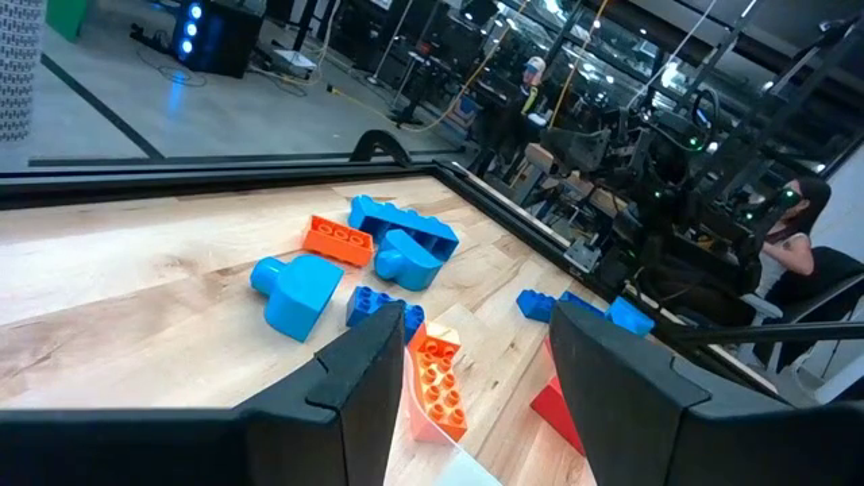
If the camera turned away from the blue block at x=299, y=282 by mistake, from which edge of the view would the blue block at x=299, y=282 leave, left or right?

Left

Judging by the camera image, is 'the gripper is not to the left of the orange studded block at x=334, y=240' true or false?

True

